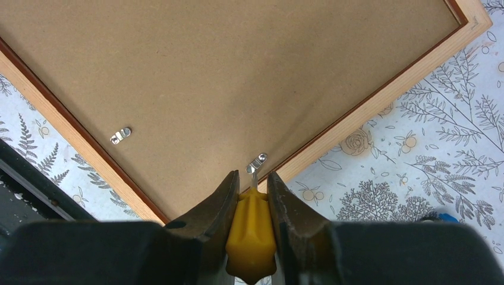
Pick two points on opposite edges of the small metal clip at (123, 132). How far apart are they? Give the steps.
Real size: about 2.2 cm
Endpoints: (111, 142), (130, 128)
Size in the image = sqrt((130 - 111)^2 + (142 - 128)^2) = 24 px
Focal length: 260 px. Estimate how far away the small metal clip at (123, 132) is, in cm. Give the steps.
Distance from the camera = focal length * real size / size in the image = 260 * 2.2 / 24 = 23.8 cm
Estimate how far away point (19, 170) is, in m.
0.259
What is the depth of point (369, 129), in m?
0.235
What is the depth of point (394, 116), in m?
0.232
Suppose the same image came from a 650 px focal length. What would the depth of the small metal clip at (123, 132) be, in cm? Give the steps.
Distance from the camera = focal length * real size / size in the image = 650 * 2.2 / 24 = 59.6 cm
